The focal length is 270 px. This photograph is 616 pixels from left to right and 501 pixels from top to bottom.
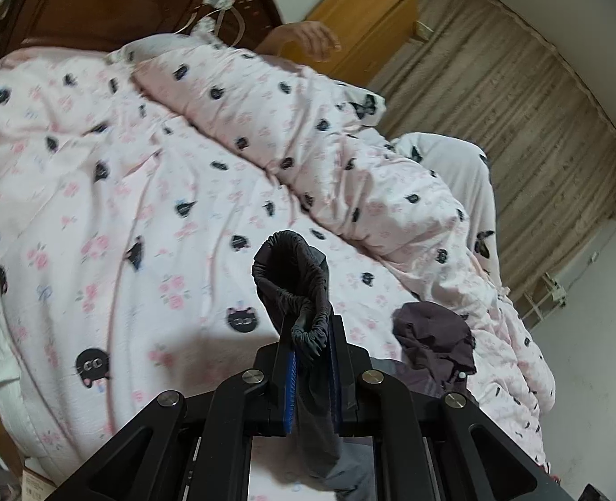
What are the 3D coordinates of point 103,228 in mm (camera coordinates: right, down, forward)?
(-172, -19, 182)

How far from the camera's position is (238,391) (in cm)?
7.1

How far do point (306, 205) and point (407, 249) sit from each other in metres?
0.232

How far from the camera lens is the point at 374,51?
145.2cm

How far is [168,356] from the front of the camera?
0.585ft

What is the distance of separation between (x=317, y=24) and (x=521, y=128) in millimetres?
2018

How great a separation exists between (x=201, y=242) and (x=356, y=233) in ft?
1.148

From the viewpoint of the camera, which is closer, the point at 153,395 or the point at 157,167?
the point at 153,395

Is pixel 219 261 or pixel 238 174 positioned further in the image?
pixel 238 174

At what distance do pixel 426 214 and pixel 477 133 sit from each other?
1802 mm

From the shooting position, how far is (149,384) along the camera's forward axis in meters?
0.152

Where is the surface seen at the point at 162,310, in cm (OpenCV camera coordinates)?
(-12.0, 4.9, 19.9)

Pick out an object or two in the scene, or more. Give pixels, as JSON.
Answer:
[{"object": "headboard", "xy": [98, 2]}, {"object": "sleeve cuff", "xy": [294, 279]}]

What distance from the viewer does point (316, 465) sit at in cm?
14.3

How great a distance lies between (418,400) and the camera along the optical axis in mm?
72

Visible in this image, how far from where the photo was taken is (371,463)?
18.6cm

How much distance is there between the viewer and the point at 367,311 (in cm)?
41.8

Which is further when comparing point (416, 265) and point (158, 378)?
point (416, 265)
